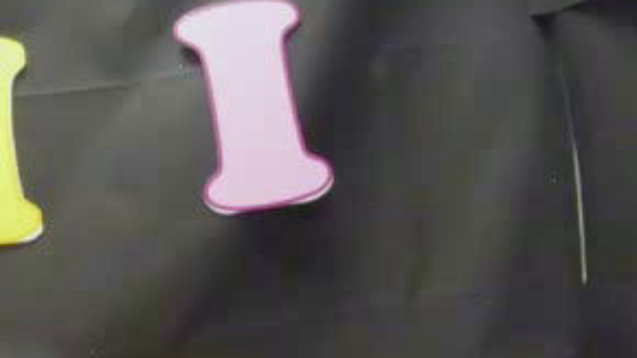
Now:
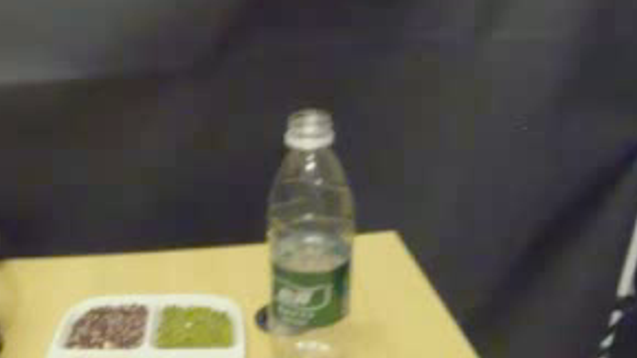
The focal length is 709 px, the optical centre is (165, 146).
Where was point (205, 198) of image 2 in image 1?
out of view
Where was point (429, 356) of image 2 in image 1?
out of view
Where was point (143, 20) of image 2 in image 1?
[115, 307]
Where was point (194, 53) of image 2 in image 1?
[161, 334]
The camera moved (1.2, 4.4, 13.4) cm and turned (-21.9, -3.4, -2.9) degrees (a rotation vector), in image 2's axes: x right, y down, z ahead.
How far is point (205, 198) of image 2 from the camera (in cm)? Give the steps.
In image 1: out of view, so can't triangulate
Depth by eye ≈ 86.3 cm
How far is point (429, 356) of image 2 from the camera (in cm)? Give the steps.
In image 1: out of view, so can't triangulate
Depth by eye ≈ 52.4 cm
